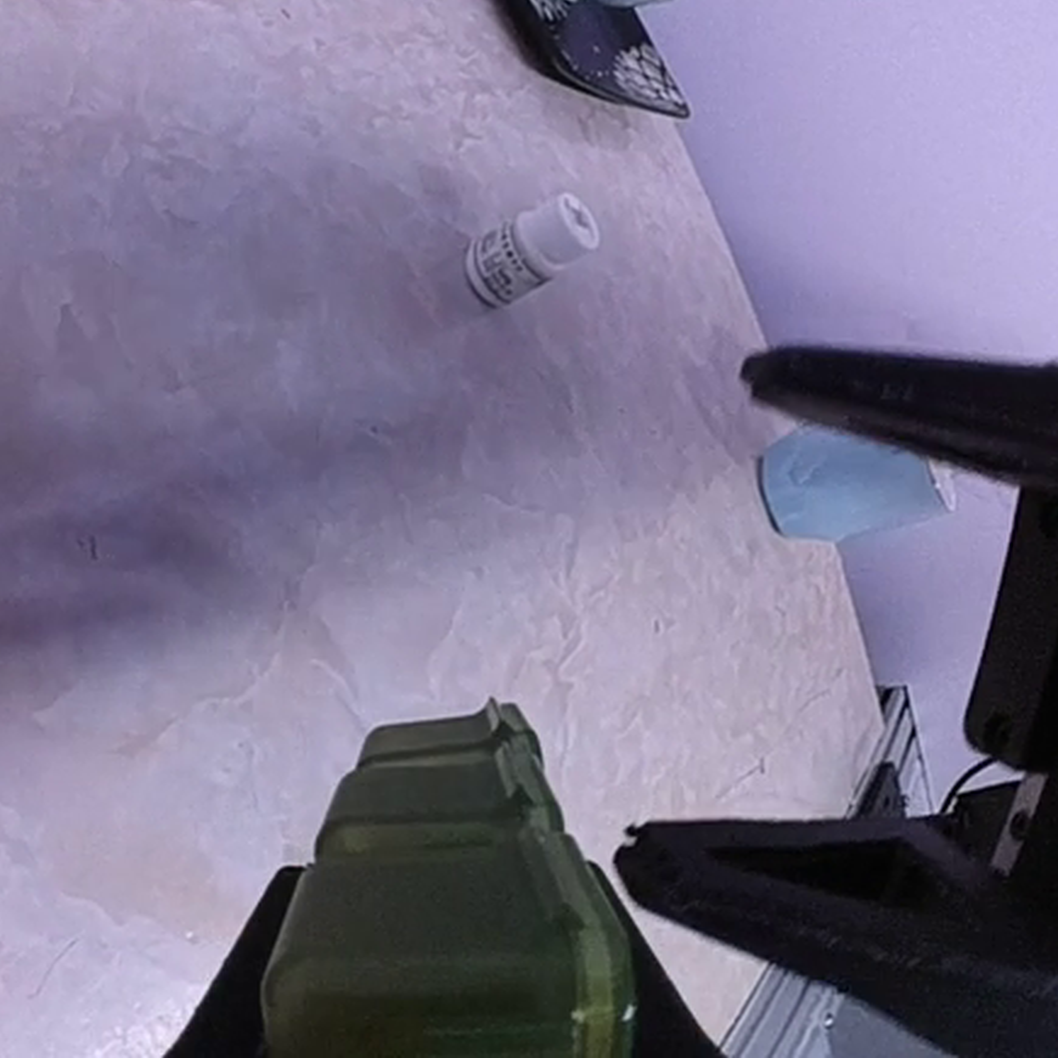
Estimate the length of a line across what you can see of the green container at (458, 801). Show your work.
True size ~ 2.3 cm
Edge pixels: (326, 819), (549, 783)
Size in the image = sqrt((549 - 326)**2 + (819 - 783)**2) = 226 px
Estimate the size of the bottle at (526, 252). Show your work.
True size ~ 5.6 cm
Edge pixels: (471, 282), (593, 216)
Size in the image = sqrt((593 - 471)**2 + (282 - 216)**2) = 139 px
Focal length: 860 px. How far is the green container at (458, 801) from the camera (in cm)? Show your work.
Depth = focal length * true size / size in the image = 860 * 2.3 / 226 = 8.8 cm
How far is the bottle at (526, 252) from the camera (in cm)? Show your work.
Depth = focal length * true size / size in the image = 860 * 5.6 / 139 = 34.6 cm
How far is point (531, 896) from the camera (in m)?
0.064
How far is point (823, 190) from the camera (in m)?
0.627
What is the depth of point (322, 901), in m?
0.068
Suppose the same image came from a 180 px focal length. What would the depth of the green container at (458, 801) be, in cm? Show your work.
Depth = focal length * true size / size in the image = 180 * 2.3 / 226 = 1.8 cm
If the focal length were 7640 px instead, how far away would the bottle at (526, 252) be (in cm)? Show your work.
Depth = focal length * true size / size in the image = 7640 * 5.6 / 139 = 307.8 cm
